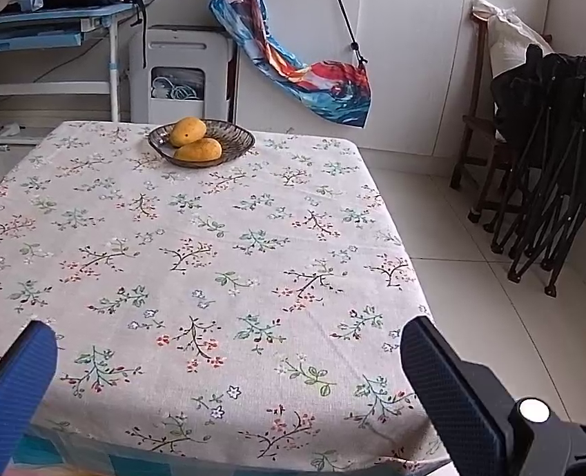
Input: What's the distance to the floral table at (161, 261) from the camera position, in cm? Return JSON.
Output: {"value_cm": 38.5}
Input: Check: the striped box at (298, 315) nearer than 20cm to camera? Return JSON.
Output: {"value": null}
